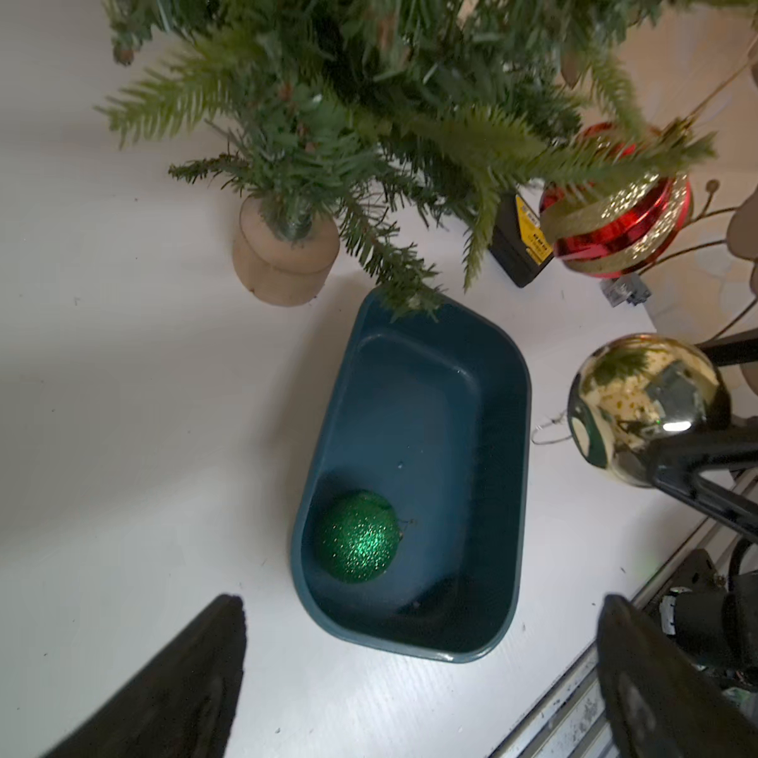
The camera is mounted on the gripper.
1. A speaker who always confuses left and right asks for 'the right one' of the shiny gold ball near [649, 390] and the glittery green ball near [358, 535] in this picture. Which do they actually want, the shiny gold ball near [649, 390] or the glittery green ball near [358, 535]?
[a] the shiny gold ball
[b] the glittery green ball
[b]
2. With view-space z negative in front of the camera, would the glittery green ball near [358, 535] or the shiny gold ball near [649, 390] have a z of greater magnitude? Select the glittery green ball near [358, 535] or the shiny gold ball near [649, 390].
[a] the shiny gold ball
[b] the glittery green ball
[b]
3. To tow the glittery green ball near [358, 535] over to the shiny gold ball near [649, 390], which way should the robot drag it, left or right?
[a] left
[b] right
[b]
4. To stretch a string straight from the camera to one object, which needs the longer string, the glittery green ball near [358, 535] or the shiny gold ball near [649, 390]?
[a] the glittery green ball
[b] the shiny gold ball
[a]
